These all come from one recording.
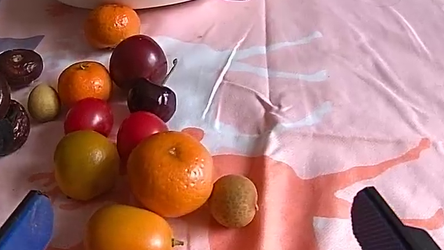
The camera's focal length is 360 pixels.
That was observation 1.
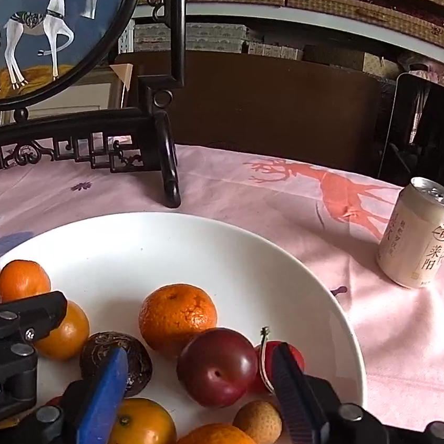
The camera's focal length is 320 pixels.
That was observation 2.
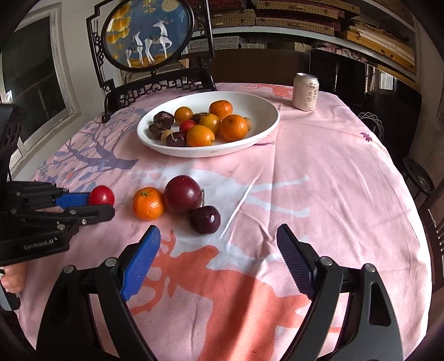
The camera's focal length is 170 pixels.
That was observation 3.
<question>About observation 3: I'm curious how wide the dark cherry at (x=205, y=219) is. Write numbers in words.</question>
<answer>three centimetres</answer>
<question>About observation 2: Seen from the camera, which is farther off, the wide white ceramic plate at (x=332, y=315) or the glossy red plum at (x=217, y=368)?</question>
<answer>the wide white ceramic plate</answer>
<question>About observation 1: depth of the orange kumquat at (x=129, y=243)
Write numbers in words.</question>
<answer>fourteen centimetres</answer>
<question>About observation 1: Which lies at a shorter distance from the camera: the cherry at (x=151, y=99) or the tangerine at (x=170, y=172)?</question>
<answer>the tangerine</answer>
